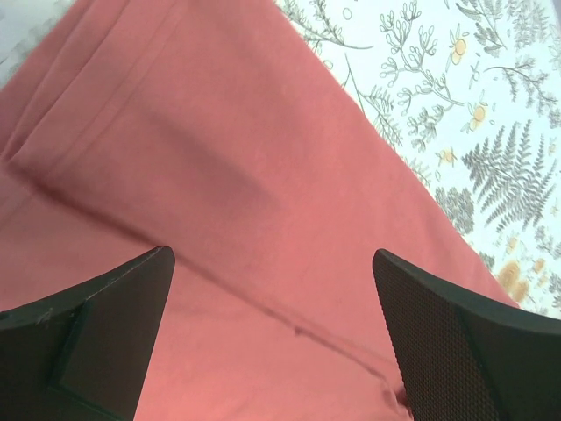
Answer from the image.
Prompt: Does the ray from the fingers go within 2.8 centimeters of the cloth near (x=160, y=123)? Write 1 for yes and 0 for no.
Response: 0

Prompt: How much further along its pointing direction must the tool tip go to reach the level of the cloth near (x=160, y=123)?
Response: Roughly 0.063 meters

